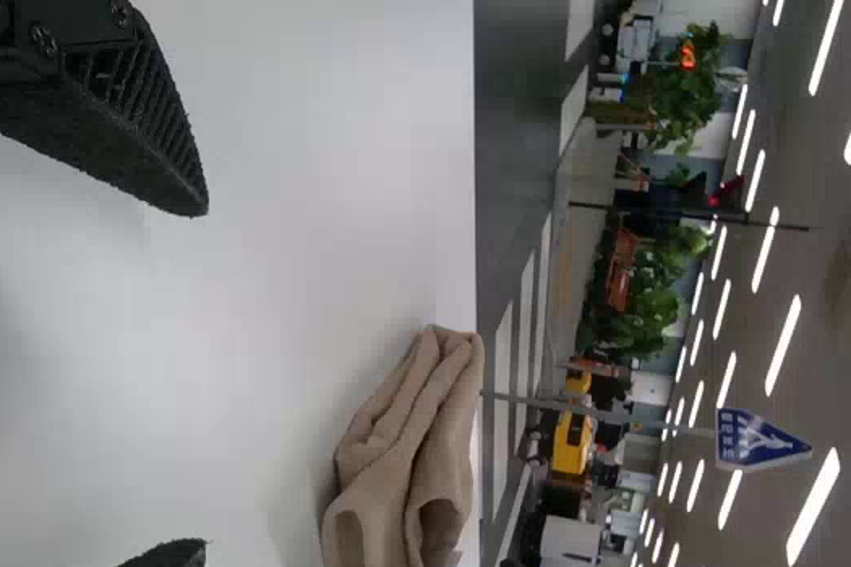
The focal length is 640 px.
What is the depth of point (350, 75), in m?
0.35
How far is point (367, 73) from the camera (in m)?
0.37
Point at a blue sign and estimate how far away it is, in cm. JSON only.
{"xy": [751, 446], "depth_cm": 336.4}
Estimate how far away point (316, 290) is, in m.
0.36
